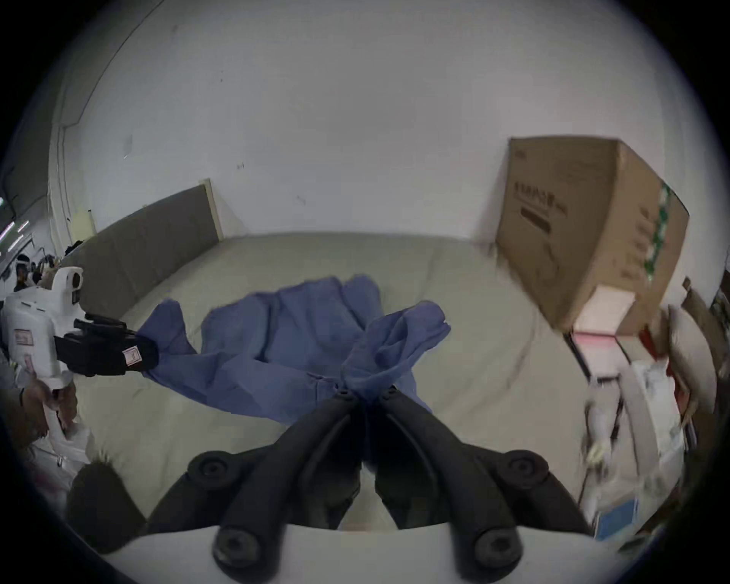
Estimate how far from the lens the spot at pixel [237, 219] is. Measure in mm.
It's roughly 1053 mm from the lens.
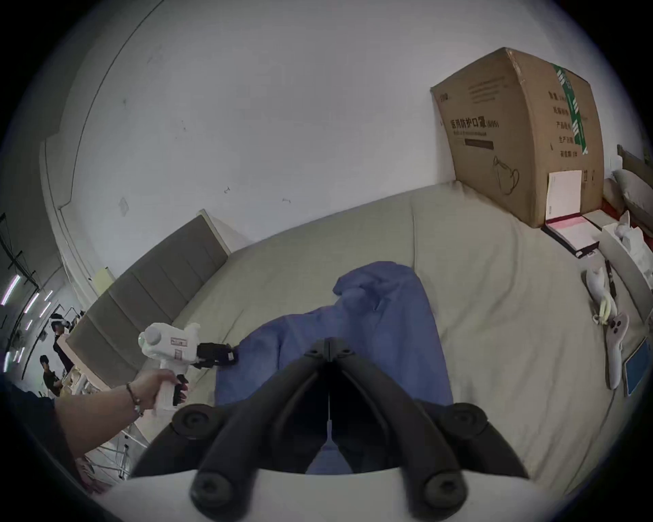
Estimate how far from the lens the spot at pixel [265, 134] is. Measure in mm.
It's roughly 839 mm from the lens.
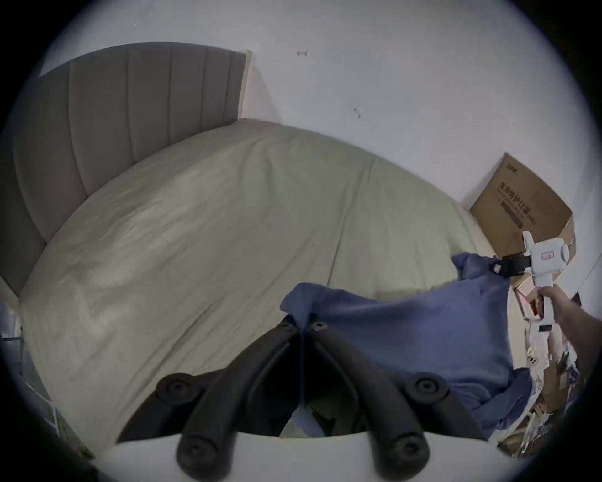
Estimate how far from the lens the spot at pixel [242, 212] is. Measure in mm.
It's roughly 275 mm from the lens.
